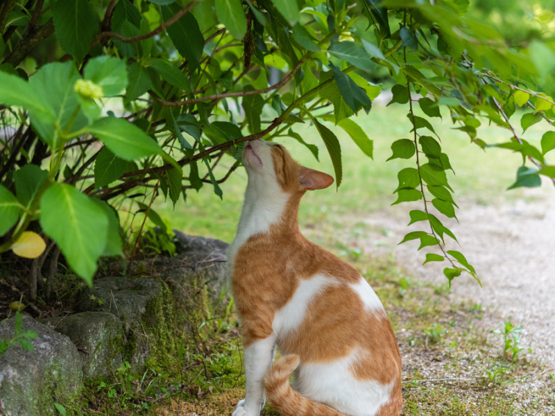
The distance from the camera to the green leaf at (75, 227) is 73.1 cm.
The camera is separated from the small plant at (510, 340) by 131.2 cm.
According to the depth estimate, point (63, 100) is 76.4 cm from the camera.
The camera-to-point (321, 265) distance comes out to 113.2 cm.
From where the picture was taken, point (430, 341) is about 138.3 cm away.
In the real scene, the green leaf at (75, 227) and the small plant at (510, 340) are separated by 93.2 cm, point to point.
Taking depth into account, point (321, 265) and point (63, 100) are 53.9 cm apart.
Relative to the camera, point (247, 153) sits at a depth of 116.1 cm.
